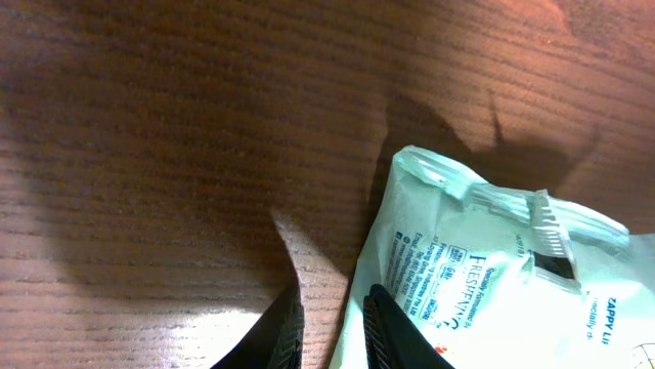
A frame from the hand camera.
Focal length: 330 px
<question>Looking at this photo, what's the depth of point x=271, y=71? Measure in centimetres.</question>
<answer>Approximately 7.2 centimetres</answer>
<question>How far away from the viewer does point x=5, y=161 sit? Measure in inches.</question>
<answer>Approximately 2.4 inches</answer>
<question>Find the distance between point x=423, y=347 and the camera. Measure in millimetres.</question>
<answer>Approximately 60 millimetres</answer>
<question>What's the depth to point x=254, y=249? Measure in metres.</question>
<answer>Approximately 0.086 metres</answer>
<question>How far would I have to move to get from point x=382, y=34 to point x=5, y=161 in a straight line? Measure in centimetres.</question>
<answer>Approximately 8.0 centimetres</answer>
